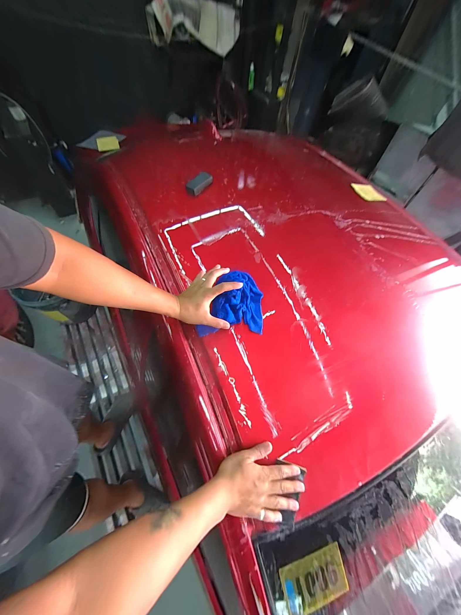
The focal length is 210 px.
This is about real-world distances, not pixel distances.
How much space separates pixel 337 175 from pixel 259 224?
0.780 metres

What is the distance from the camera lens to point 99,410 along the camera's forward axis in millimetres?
1133

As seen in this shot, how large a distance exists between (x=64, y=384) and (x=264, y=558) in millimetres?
549

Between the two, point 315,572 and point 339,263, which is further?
point 339,263

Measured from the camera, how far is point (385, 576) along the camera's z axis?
4.124 ft

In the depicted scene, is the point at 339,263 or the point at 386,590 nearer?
the point at 339,263

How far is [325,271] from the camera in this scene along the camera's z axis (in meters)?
0.670

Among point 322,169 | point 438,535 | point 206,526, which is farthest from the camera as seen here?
point 438,535

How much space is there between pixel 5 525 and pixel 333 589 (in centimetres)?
63.0

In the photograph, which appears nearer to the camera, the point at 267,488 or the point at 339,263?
the point at 267,488

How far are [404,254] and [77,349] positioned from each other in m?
1.803

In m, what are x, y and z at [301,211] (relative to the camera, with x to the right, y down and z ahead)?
(0.260, -0.353, 0.770)

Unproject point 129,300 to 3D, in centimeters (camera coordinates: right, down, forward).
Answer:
(-20.1, -1.5, 41.8)

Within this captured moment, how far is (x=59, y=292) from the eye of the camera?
0.351 meters

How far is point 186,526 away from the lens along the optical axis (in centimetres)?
31.7

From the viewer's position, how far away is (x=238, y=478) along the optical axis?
0.396m

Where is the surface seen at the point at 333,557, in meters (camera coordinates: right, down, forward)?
(0.220, 0.531, 0.447)

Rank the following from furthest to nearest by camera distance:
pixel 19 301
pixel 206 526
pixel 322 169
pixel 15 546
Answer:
pixel 322 169
pixel 19 301
pixel 15 546
pixel 206 526

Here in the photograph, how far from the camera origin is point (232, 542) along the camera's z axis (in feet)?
1.381

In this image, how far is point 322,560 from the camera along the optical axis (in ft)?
1.447

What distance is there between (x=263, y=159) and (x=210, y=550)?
1.756 meters

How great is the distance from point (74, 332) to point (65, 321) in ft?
0.293

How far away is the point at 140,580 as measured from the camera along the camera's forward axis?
250 mm
